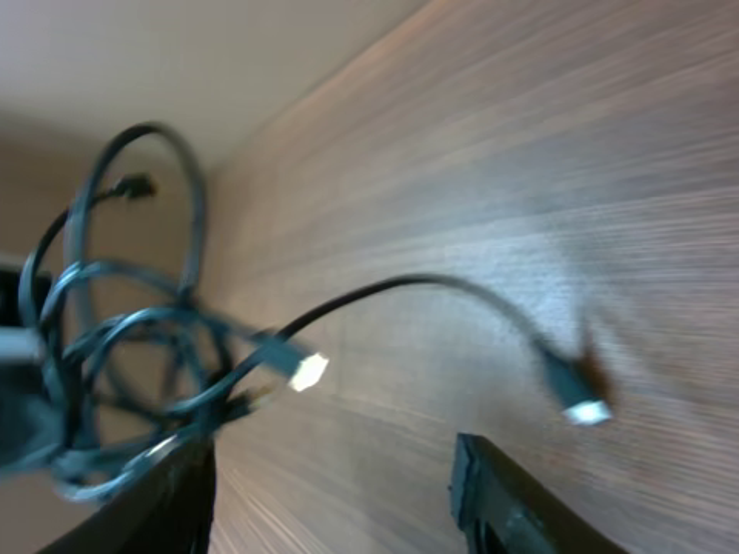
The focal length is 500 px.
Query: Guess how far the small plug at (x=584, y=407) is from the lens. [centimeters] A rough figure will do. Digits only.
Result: 26
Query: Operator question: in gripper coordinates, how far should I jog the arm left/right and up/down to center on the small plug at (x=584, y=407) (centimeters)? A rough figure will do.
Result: 13 to the right, then 10 down
